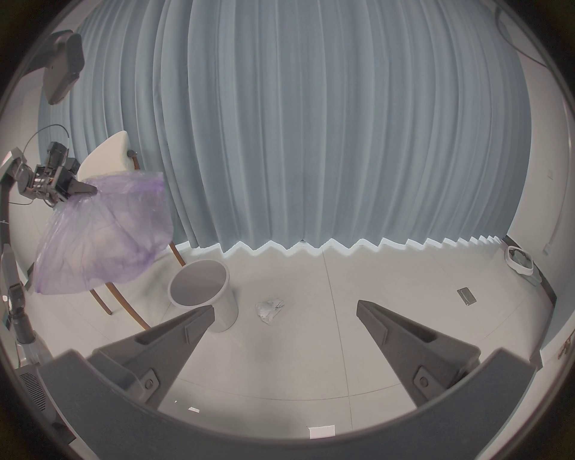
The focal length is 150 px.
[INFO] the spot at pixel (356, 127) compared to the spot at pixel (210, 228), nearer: spot at pixel (356, 127)
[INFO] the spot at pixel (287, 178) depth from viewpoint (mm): 725
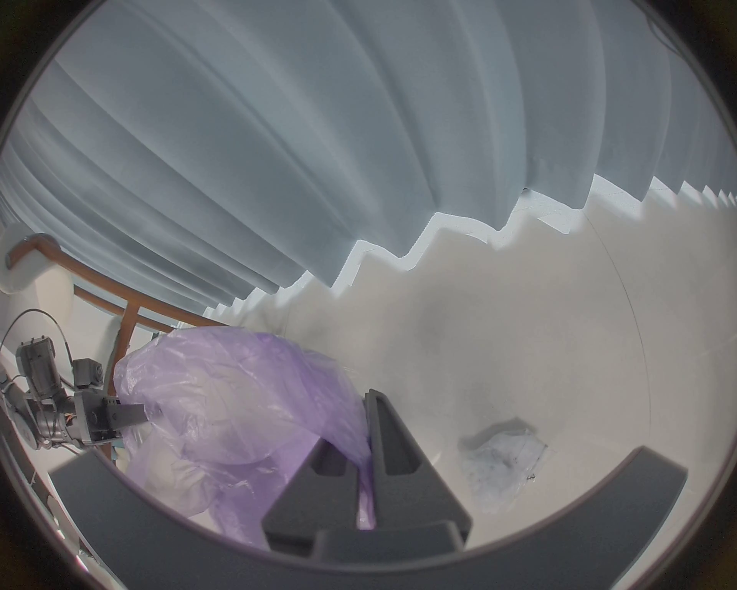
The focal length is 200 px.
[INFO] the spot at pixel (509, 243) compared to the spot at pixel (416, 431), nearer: spot at pixel (416, 431)
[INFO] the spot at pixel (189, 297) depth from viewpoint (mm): 752
